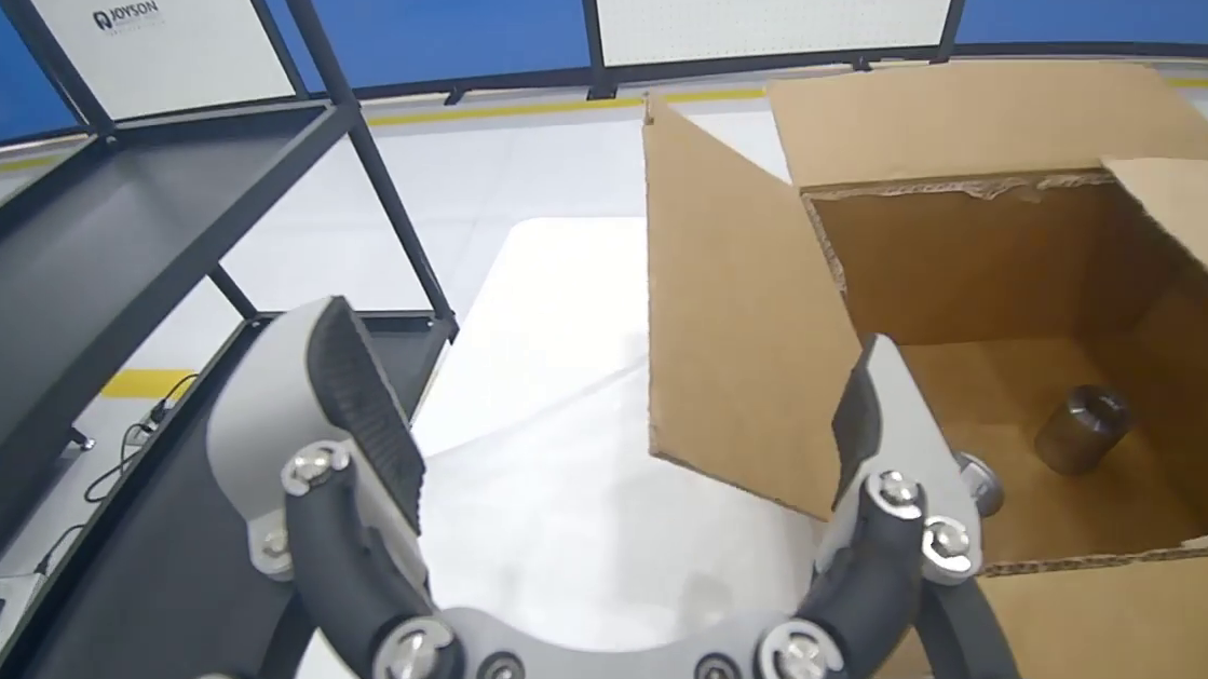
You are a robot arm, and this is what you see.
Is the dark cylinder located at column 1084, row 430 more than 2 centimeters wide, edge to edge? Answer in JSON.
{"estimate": true}
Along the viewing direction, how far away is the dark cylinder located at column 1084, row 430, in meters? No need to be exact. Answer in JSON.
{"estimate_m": 0.30}
